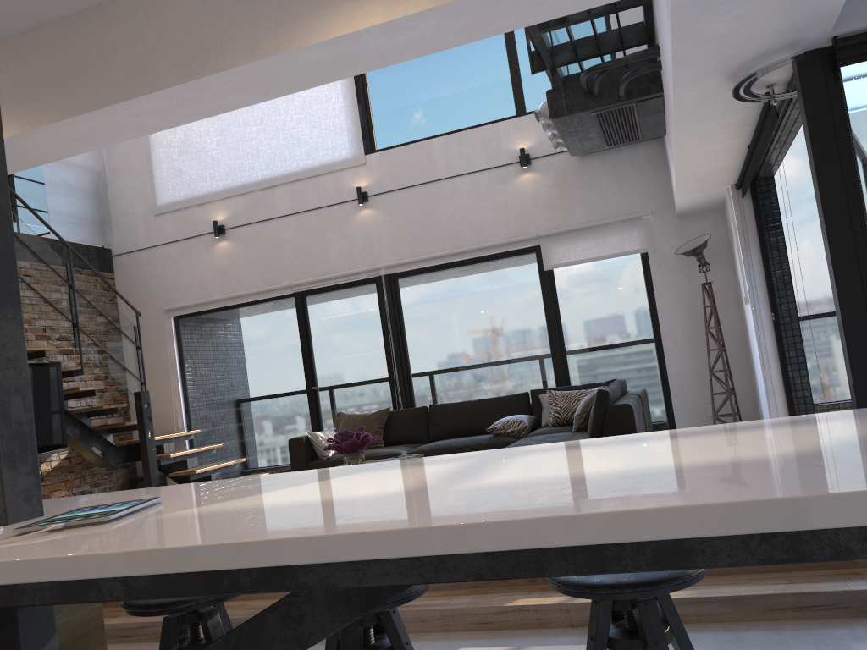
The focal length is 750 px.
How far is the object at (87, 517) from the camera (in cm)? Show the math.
Opposite edges: (22, 526), (152, 505)
Actual size ≈ 25.8 cm
Size in the image = √((152 - 22)² + (526 - 505)²) = 132 px
Depth = focal length · actual size / size in the image = 750 · 25.8 / 132 = 146.6 cm
